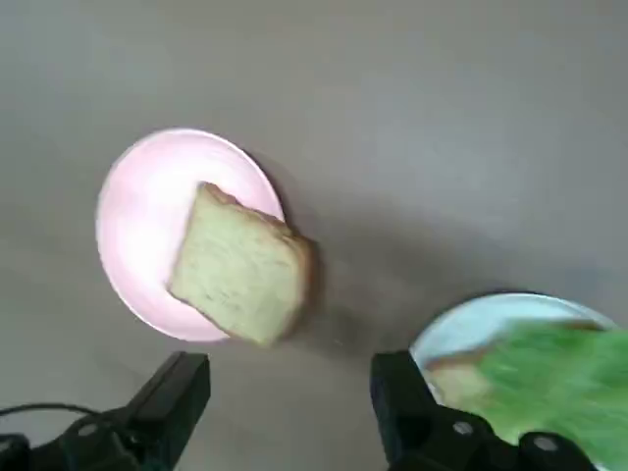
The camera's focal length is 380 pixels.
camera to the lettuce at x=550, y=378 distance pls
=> Relative to the camera, the lettuce at x=550, y=378 sits at a depth of 27.5 centimetres.
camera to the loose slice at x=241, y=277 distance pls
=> Relative to the camera, the loose slice at x=241, y=277 sits at a depth of 32.5 centimetres.
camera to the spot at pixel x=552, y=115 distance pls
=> Relative to the camera, the spot at pixel x=552, y=115 sits at a depth of 29.4 centimetres.
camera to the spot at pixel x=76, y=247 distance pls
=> Relative to the camera, the spot at pixel x=76, y=247 sits at a depth of 42.1 centimetres.
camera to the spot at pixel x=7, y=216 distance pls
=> Relative to the camera, the spot at pixel x=7, y=216 sits at a depth of 44.0 centimetres.
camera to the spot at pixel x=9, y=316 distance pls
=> Relative to the camera, the spot at pixel x=9, y=316 sits at a depth of 45.8 centimetres.
